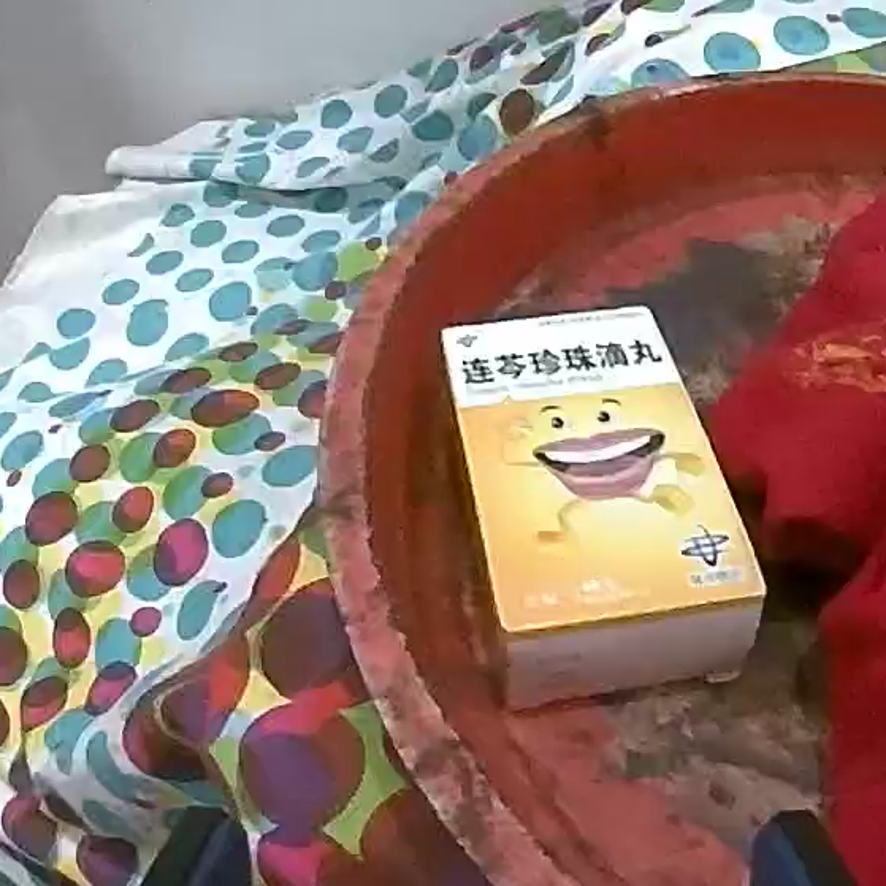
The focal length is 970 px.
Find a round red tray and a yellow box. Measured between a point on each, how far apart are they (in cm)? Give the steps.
Round red tray: pixel (614, 813), depth ≈ 18.0 cm
Yellow box: pixel (623, 571), depth ≈ 17.8 cm
Offset across the image ≈ 4.6 cm
Depth offset = 18.0 - 17.8 = 0.2 cm
Total distance = √(offset across the image² + depth offset²) = √(4.6² + 0.2²) = 4.6 cm
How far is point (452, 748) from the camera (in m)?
0.151
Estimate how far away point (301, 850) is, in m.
0.187
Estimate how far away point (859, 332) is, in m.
0.192
